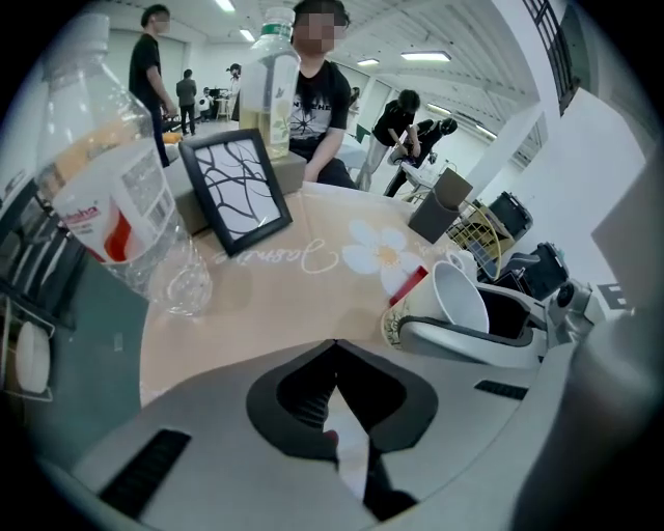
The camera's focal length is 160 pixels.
Is pixel (328,315) nearer the camera than pixel (269,217) is?
Yes.
What's the depth of pixel (446,163) in this frame?
351.3cm.
Pixel (447,336) vs pixel (250,195): is the first one farther from the camera?
No.
